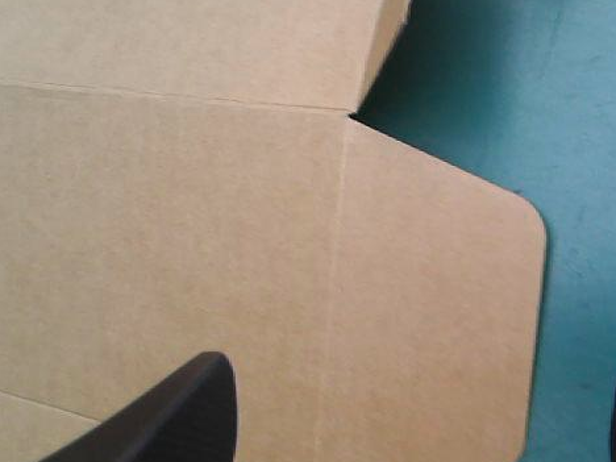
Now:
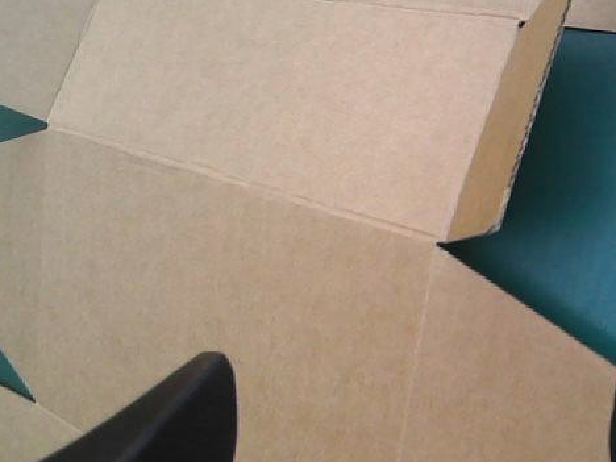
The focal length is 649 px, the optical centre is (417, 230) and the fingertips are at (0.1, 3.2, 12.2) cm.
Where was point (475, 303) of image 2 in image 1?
[387, 160]
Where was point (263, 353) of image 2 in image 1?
[188, 254]
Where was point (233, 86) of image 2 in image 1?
[140, 17]
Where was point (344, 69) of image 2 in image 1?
out of view
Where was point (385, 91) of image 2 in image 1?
[287, 3]
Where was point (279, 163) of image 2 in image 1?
[192, 74]
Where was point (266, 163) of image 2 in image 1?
[179, 76]
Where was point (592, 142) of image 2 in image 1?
[468, 25]
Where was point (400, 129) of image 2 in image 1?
[305, 31]
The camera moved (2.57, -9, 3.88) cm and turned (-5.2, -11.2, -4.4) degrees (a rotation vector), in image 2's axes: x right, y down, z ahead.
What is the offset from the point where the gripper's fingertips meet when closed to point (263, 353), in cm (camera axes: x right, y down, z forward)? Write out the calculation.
Match in image 1: (188, 254)
Lens distortion: small
Corrected for the turn = (188, 254) rotated by (5.2, 11.2, 4.4) degrees = (324, 183)
Shift in y = 183 - 353 = -170 px
Pixels from centre = 183 - 230 = -47 px
Depth = (focal length * move down - pixels from centre * move ahead) / shift = (649 * (-9) - (-47) * 3.88) / (-170) = (-5841 - (-182.36)) / (-170) = -5658.64 / (-170) = 33.3 cm
Right of the camera = (x - centre x) * depth / focal length = (263 - 417) * 33.3 / 649 = -7.9 cm
Down from the camera = (y - centre y) * depth / focal length = (353 - 230) * 33.3 / 649 = 6.3 cm
Offset = (right, down, depth) - fingertips = (-7.9, 6.3, 33.3) - (0.1, 3.2, 12.2) = (-8.0, 3.1, 21.1) cm
Between the fingers? no
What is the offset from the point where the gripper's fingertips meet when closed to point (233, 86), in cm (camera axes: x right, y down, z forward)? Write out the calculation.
Match in image 1: (140, 17)
Lens distortion: small
Corrected for the turn = (140, 17) rotated by (5.2, 11.2, 4.4) degrees = (292, -51)
Shift in y = -51 - 86 = -137 px
Pixels from centre = -51 - 230 = -281 px
Depth = (focal length * move down - pixels from centre * move ahead) / shift = (649 * (-9) - (-281) * 3.88) / (-137) = (-5841 - (-1090.28)) / (-137) = -4750.72 / (-137) = 34.7 cm
Right of the camera = (x - centre x) * depth / focal length = (233 - 417) * 34.7 / 649 = -9.8 cm
Down from the camera = (y - centre y) * depth / focal length = (86 - 230) * 34.7 / 649 = -7.7 cm
Offset = (right, down, depth) - fingertips = (-9.8, -7.7, 34.7) - (0.1, 3.2, 12.2) = (-9.9, -10.9, 22.5) cm
Between the fingers? no
